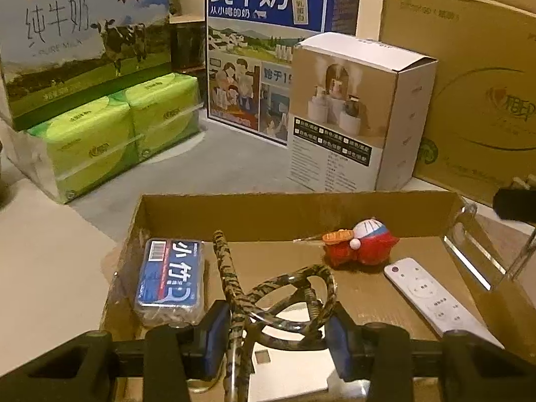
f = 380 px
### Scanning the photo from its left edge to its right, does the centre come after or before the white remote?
Before

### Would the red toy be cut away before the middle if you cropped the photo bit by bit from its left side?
No

